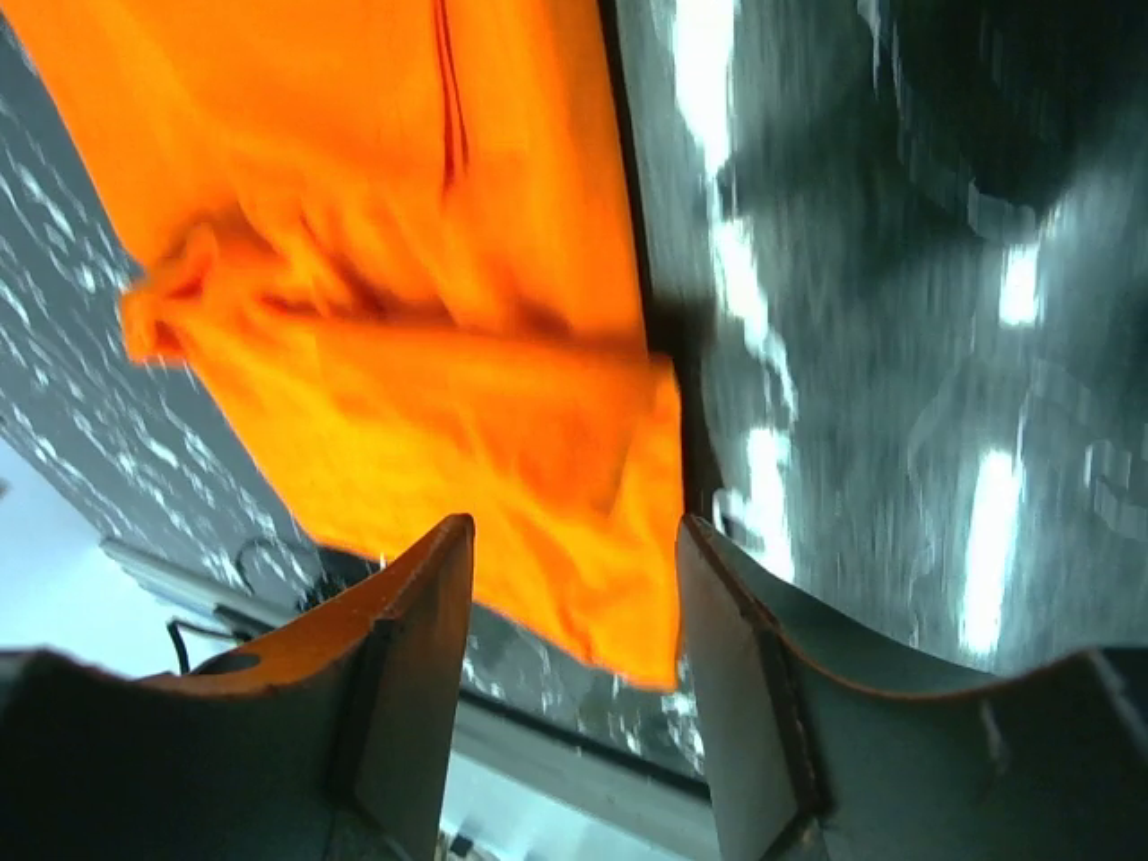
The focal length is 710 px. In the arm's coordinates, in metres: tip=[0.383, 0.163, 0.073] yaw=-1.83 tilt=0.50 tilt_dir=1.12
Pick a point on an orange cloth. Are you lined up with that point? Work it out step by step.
Orange cloth: at (365, 196)
Where the gripper would land: (673, 382)
Error right in the image: about -0.088 m
Error up in the image: about 0.035 m
Image right, in the arm's axes = (cos(yaw), sin(yaw)) = (cos(-1.83), sin(-1.83)) = (-0.256, -0.967)
Image up, in the arm's axes = (-sin(yaw), cos(yaw)) = (0.967, -0.256)
Move = error right * image right + error up * image up = -0.088 * (-0.256, -0.967) + 0.035 * (0.967, -0.256) = (0.056, 0.076) m
Goal = tip + move = (0.383, 0.163) + (0.056, 0.076) = (0.439, 0.239) m
Length of the move = sqrt(0.056^2 + 0.076^2) = 0.094 m
Lined up (within 0.02 m)? 0.094 >= 0.02, so no
